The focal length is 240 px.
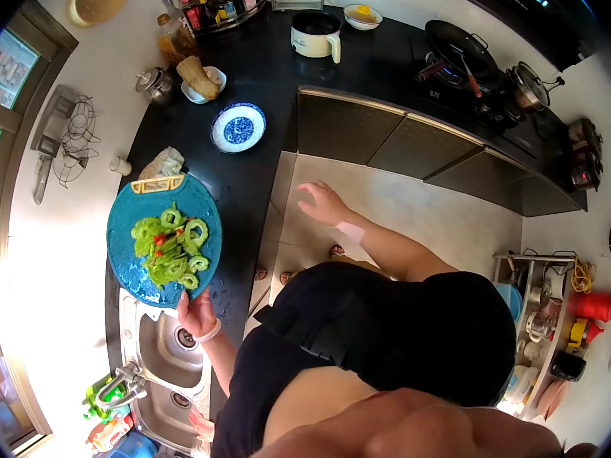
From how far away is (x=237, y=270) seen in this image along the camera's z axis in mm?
638

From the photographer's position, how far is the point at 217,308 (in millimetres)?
621

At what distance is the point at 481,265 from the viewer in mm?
1271

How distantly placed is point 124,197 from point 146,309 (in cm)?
40.5

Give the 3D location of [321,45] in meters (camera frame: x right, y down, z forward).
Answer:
(0.055, -0.607, 0.608)

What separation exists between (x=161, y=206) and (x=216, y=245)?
0.15 metres

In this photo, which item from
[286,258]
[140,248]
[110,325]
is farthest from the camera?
[286,258]

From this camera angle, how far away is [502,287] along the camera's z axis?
1115mm

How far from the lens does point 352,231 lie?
456 millimetres

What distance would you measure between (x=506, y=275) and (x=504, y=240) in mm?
270

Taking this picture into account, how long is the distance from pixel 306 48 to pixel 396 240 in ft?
2.22

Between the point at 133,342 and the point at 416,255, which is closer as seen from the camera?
the point at 416,255

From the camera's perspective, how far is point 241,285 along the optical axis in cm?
63.1

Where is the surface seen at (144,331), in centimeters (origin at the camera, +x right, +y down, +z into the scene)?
(-63.5, 40.0, 71.1)

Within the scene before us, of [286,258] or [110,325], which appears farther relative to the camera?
[286,258]

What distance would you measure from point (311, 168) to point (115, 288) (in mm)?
1175

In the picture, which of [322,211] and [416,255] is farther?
[322,211]

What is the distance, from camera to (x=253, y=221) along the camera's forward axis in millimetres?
645

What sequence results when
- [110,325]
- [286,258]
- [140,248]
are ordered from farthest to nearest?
[286,258], [110,325], [140,248]

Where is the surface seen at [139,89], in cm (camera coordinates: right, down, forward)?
(-58.0, -49.5, 56.8)

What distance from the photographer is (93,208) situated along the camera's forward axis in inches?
22.59

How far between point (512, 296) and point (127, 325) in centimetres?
196.9

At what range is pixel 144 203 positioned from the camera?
0.41m
